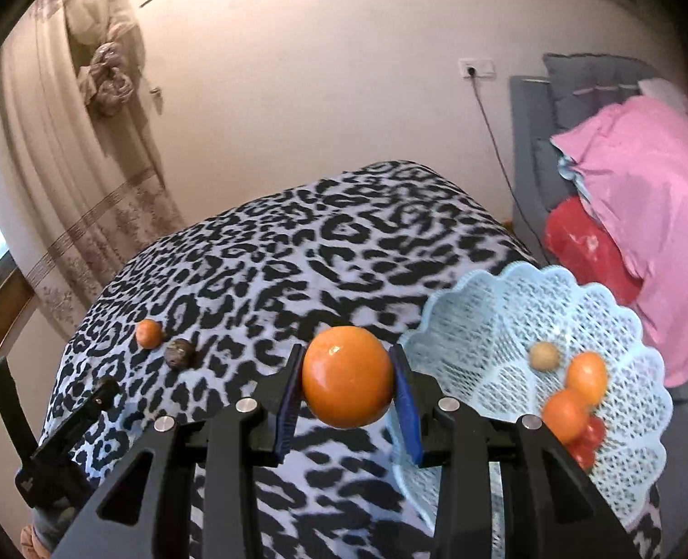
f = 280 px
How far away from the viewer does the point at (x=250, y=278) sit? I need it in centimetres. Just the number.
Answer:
35.1
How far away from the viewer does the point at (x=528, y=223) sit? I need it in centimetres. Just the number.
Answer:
117.4
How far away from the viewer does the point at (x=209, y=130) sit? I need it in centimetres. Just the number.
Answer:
100.8
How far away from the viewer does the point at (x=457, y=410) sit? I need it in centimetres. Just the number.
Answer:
7.4
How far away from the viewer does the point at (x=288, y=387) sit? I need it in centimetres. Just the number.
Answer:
9.1
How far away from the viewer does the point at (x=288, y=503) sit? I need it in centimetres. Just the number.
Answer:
15.2
